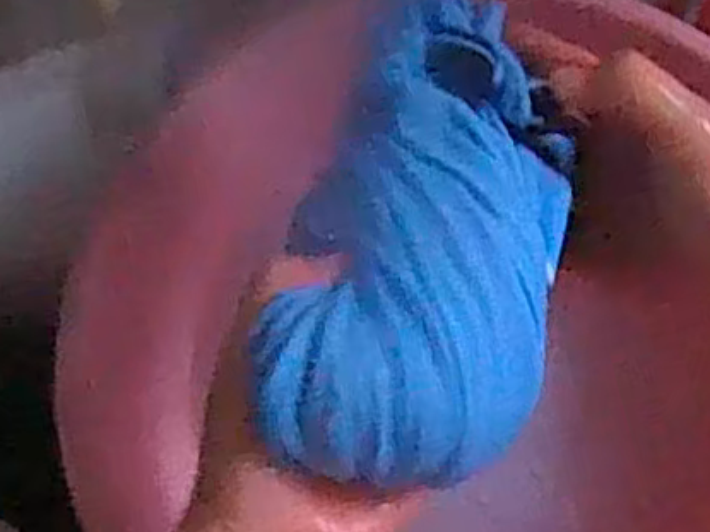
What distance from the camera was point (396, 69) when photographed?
1.209ft

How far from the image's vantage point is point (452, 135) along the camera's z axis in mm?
364

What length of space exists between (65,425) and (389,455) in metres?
0.190

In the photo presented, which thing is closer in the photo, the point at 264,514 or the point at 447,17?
the point at 264,514

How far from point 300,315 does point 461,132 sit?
8.9cm

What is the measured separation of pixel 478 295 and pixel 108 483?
0.212m

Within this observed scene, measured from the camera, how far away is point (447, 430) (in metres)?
0.332

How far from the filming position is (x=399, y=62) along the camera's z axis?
1.214ft

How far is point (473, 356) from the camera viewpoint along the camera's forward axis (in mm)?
334

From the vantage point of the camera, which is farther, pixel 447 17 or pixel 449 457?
pixel 447 17

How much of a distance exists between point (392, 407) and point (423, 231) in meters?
0.060

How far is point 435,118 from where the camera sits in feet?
1.199

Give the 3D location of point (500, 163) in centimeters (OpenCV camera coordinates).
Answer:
(5.1, -3.6, 36.4)

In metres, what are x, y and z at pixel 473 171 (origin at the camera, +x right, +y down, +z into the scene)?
(0.040, -0.032, 0.359)

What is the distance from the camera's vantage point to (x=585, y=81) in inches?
14.68

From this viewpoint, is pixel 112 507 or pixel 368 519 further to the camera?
pixel 112 507

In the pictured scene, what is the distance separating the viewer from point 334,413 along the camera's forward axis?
324 millimetres

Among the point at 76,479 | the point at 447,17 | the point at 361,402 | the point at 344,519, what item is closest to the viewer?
the point at 361,402

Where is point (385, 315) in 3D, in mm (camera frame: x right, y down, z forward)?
(10, 15, 331)

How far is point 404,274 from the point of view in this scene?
33.9cm

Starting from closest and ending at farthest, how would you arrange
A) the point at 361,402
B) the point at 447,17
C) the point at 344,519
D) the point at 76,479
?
the point at 361,402 < the point at 344,519 < the point at 447,17 < the point at 76,479

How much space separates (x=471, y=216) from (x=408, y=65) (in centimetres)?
6.1

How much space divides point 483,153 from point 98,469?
0.738 feet
